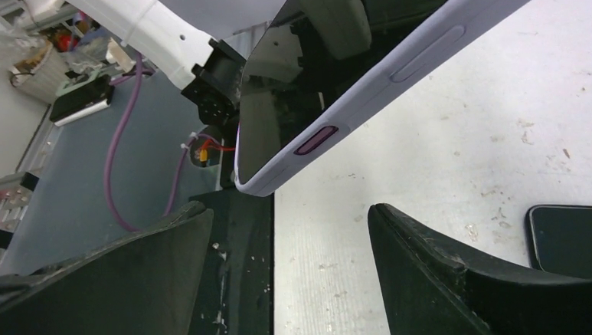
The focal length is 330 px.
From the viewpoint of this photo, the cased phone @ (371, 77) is 0.08 meters away.
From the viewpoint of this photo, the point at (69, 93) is 0.80 meters away.
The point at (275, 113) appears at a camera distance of 0.12 meters.
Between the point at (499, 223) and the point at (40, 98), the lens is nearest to the point at (499, 223).
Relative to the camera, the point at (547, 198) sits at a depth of 0.35 meters.
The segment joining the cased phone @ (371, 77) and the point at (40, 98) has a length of 3.03 meters.
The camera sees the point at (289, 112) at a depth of 0.11 meters.
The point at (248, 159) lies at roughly 0.13 meters from the camera.
